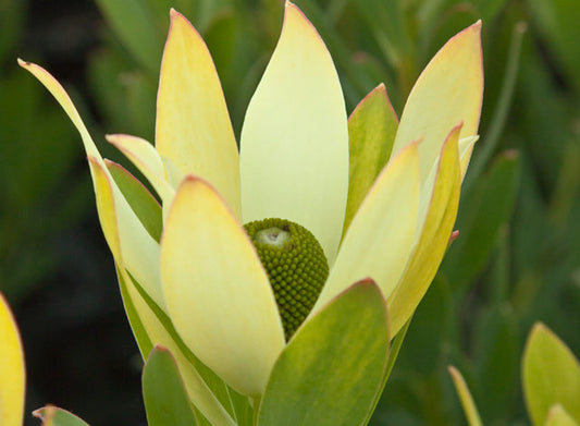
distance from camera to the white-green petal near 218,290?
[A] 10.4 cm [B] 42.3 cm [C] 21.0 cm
[C] 21.0 cm
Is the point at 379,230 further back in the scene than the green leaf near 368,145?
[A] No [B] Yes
[A] No
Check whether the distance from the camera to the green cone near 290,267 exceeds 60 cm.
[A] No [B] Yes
[A] No
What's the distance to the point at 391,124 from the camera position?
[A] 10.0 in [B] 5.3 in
[A] 10.0 in
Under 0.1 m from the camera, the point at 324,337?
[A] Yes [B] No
[B] No
